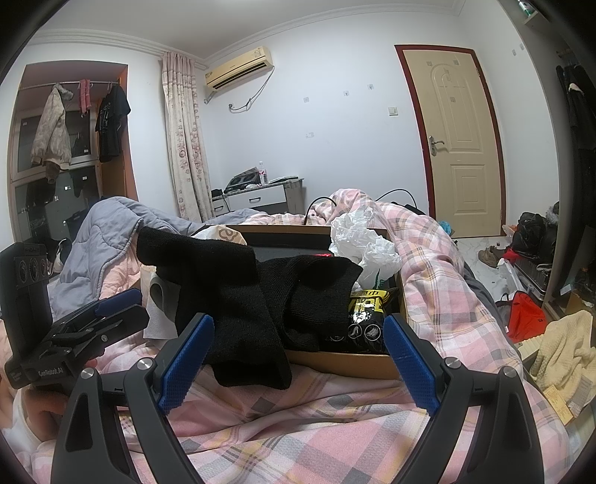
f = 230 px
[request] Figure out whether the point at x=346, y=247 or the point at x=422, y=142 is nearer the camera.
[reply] the point at x=346, y=247
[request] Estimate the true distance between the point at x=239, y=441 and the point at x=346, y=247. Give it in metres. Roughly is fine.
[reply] about 0.2 metres
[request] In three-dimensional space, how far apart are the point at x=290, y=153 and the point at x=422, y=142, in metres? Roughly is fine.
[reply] about 1.2 metres
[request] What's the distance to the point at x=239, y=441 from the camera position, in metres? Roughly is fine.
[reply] about 0.1 metres
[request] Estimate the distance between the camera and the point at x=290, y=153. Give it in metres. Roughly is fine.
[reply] about 2.0 metres
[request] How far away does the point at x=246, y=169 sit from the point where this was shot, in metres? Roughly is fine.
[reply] about 2.2 metres
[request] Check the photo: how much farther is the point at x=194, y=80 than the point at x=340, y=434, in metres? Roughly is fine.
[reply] about 1.5 metres
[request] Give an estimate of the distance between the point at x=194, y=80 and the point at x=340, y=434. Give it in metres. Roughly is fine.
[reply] about 2.6 metres
